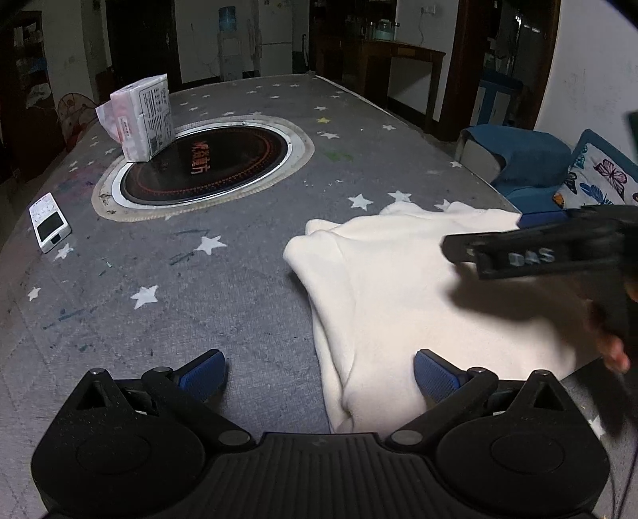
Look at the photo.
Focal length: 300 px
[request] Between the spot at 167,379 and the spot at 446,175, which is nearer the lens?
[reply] the spot at 167,379
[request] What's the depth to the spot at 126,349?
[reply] 16.4 centimeters
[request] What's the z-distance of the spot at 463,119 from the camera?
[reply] 204.1 centimeters
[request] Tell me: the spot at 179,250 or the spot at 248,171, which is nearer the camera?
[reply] the spot at 179,250
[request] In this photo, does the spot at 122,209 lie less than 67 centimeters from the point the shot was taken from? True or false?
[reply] true
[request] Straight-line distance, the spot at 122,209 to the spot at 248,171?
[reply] 15.6 centimeters
